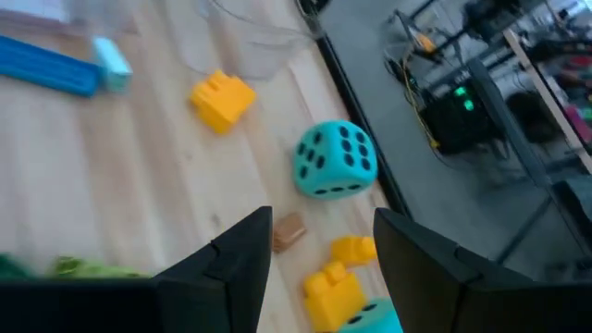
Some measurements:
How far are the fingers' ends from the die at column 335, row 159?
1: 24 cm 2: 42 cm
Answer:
1
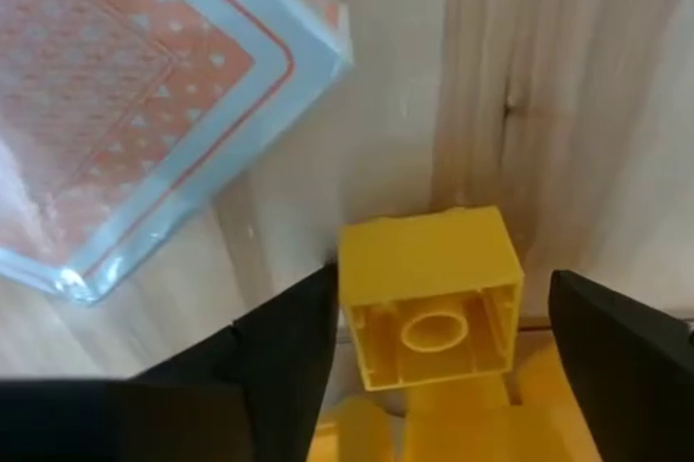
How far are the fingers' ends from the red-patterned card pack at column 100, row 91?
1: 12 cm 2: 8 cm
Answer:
2
